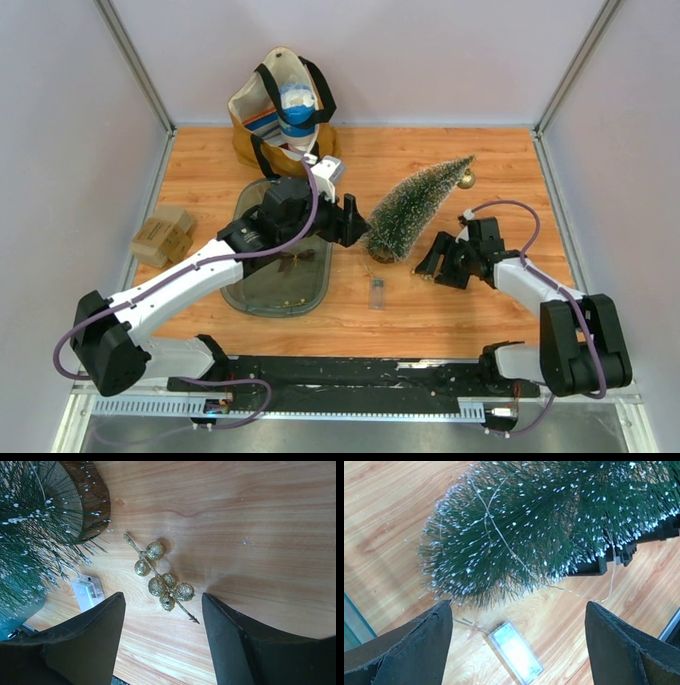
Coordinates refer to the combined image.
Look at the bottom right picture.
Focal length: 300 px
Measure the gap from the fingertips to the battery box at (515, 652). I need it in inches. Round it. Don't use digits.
Nine inches
